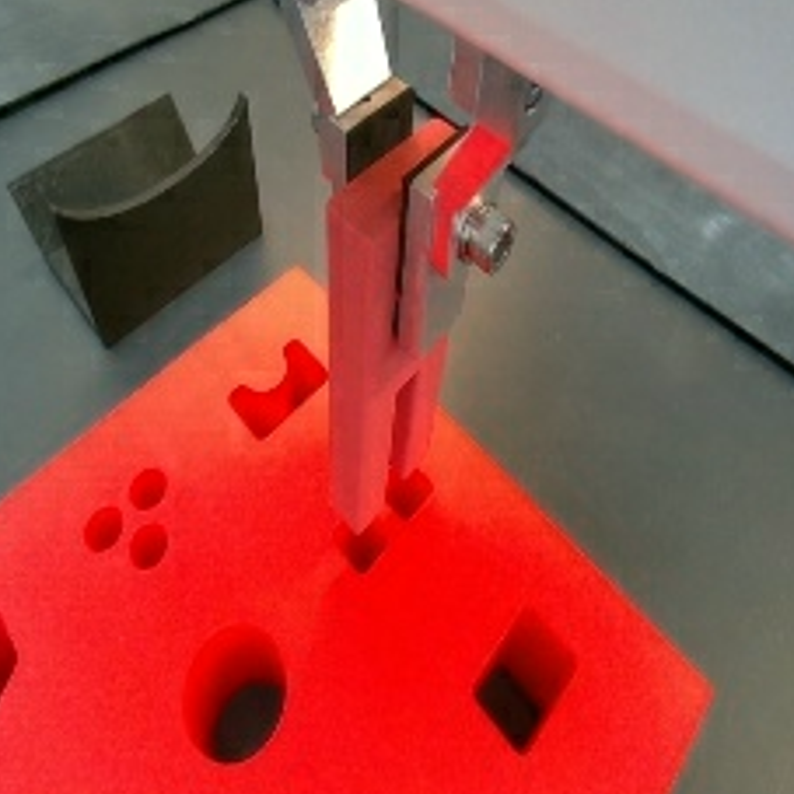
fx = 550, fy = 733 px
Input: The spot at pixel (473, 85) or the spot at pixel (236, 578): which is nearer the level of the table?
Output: The spot at pixel (236, 578).
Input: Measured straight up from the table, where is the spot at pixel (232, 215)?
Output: Approximately 2.2 cm.
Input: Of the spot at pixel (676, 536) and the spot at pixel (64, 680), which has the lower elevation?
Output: The spot at pixel (676, 536).
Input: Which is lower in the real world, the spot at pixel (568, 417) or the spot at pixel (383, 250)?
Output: The spot at pixel (568, 417).
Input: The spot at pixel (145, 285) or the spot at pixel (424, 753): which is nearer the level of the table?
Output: The spot at pixel (145, 285).
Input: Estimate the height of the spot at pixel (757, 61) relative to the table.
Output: Approximately 21.7 cm.
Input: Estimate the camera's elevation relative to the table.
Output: Approximately 24.6 cm.
